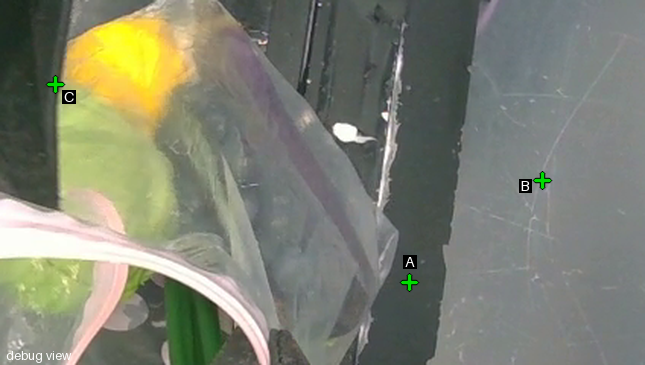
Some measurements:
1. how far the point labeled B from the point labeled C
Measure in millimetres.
406 millimetres.
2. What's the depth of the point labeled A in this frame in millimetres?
459 millimetres.
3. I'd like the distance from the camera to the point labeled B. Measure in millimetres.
500 millimetres.
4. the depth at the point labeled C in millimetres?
165 millimetres.
